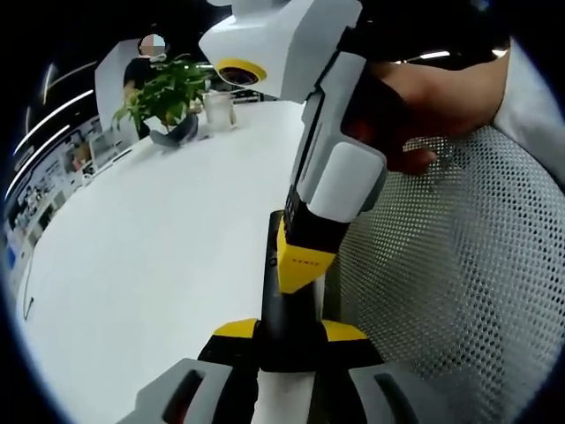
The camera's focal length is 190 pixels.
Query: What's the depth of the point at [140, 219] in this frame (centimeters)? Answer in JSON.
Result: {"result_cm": 21.5}
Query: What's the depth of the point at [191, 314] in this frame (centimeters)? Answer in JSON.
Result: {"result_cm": 12.3}
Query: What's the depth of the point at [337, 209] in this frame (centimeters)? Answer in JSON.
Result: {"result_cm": 7.8}
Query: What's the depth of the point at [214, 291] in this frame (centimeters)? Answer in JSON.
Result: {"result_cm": 14.0}
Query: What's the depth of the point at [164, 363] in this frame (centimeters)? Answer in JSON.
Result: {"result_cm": 8.8}
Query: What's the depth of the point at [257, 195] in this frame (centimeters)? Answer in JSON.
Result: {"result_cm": 23.9}
